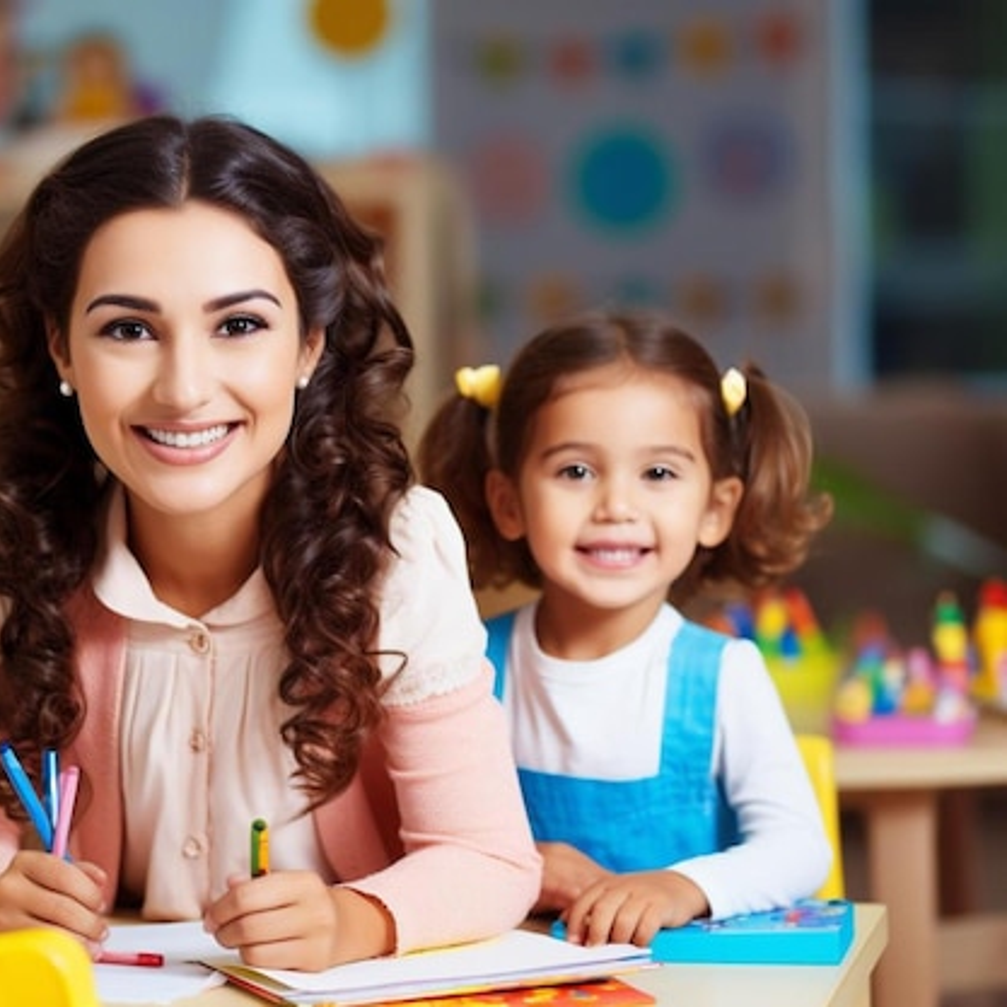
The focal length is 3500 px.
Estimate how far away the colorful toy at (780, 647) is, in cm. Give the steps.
Edge pixels: (726, 605), (828, 730)
Actual size across the view ≈ 13.3 cm
Size in the image = sqrt((828 - 726)^2 + (730 - 605)^2) = 161 px
Depth = focal length * actual size / size in the image = 3500 * 13.3 / 161 = 289.1 cm
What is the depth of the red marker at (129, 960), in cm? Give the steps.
Edge pixels: (96, 956), (165, 961)
Actual size across the view ≈ 3.9 cm
Size in the image = sqrt((165 - 96)^2 + (961 - 956)^2) = 69 px
Depth = focal length * actual size / size in the image = 3500 * 3.9 / 69 = 197.8 cm
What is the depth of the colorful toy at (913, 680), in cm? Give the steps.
Edge pixels: (945, 593), (945, 745)
Actual size across the view ≈ 11.7 cm
Size in the image = 745 - 593 = 152 px
Depth = focal length * actual size / size in the image = 3500 * 11.7 / 152 = 269.4 cm
